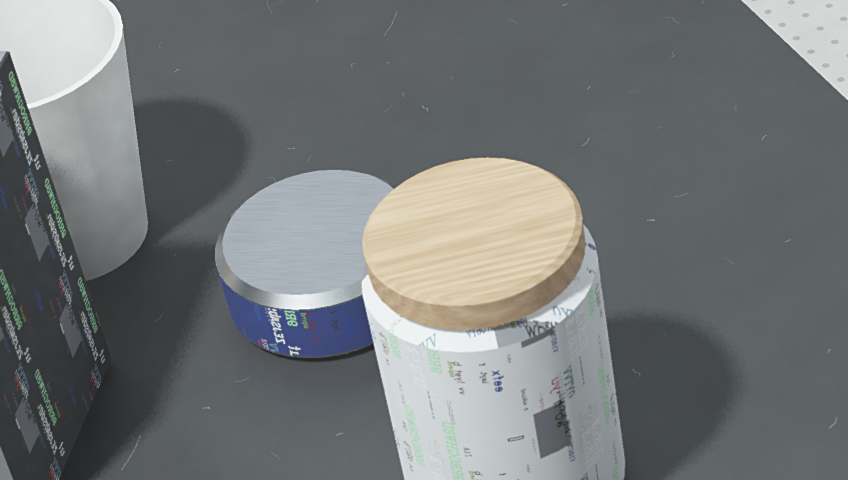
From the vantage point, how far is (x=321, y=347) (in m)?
0.93

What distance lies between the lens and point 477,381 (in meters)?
0.78

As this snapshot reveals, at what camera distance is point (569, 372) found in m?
0.79

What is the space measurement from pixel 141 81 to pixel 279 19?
75 mm

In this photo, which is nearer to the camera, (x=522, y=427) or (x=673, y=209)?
(x=522, y=427)

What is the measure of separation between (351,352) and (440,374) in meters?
0.16

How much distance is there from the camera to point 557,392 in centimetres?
79.1

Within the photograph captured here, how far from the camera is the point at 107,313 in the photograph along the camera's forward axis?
3.210 ft

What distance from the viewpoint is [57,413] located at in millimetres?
904

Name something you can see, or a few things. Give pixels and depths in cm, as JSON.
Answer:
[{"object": "jar", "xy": [491, 327], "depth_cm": 76.9}]

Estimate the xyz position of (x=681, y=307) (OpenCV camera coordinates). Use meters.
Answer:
(0.103, 0.027, 0.929)

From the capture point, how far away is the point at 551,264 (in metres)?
0.77

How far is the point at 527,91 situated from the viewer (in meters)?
1.05

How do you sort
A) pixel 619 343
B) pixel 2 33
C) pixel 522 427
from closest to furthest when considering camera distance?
pixel 522 427 → pixel 619 343 → pixel 2 33

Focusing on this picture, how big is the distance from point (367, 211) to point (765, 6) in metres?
1.78

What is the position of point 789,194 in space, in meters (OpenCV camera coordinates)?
(0.153, -0.019, 0.970)

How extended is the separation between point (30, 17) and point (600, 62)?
258 mm

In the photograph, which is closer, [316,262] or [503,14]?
[316,262]
